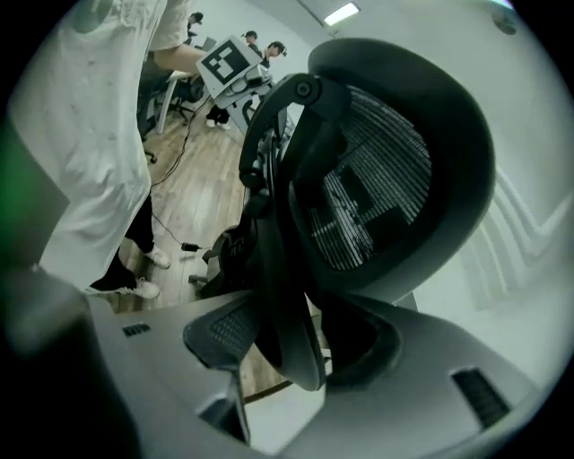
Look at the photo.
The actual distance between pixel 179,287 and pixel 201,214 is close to 62.6 centimetres.
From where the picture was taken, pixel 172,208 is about 91.2 centimetres away.
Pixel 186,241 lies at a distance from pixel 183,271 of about 22.9 centimetres.
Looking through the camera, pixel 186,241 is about 89.0 centimetres away.
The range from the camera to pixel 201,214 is 107.3 centimetres.
